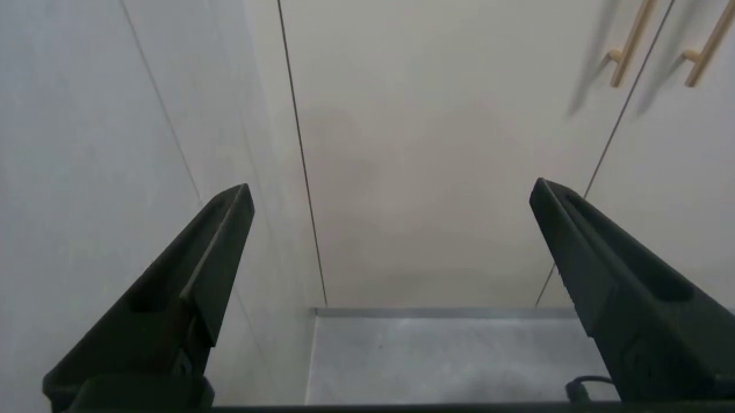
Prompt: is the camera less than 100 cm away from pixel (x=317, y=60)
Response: yes

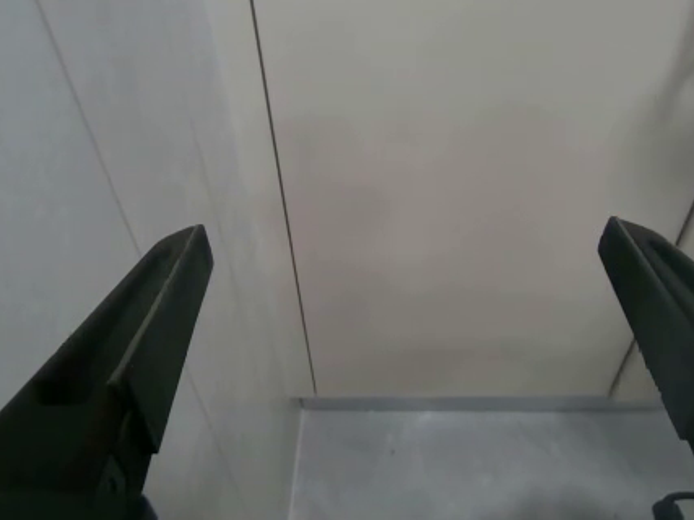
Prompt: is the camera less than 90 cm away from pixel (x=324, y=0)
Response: yes

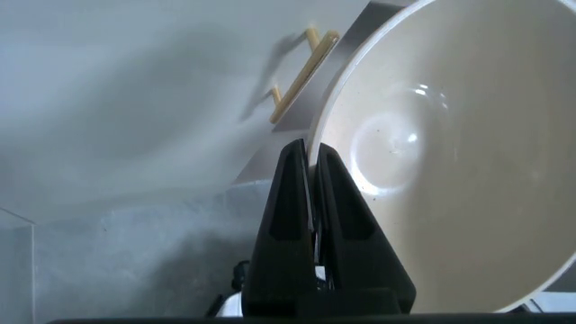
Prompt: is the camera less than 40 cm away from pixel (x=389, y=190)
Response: yes

